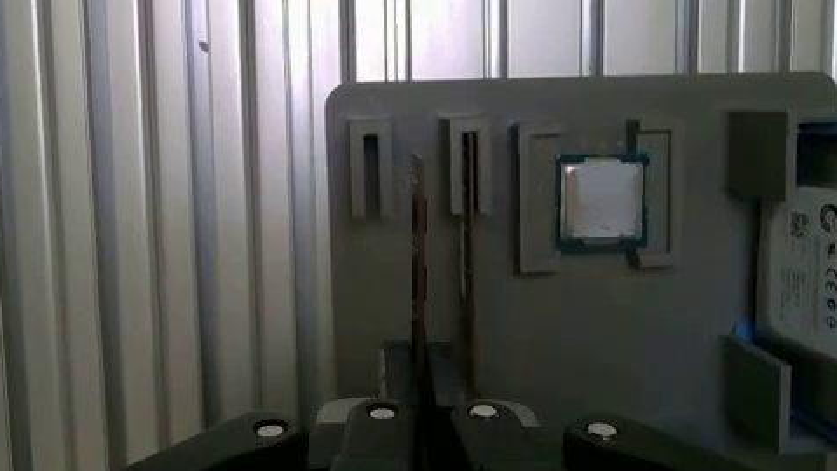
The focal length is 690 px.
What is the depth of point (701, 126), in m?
0.27
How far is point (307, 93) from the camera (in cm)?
27.4
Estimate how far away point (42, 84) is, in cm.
27.0
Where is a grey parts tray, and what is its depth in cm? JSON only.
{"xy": [616, 332], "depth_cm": 27.8}
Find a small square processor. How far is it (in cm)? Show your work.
Location: (600, 201)
Edges: (600, 249), (603, 155)
Size in the image = √((603 - 600)² + (249 - 155)²) = 94 px
Physical size ≈ 3.6 cm
Distance from the camera = focal length · physical size / size in the image = 690 · 3.6 / 94 = 26.4 cm
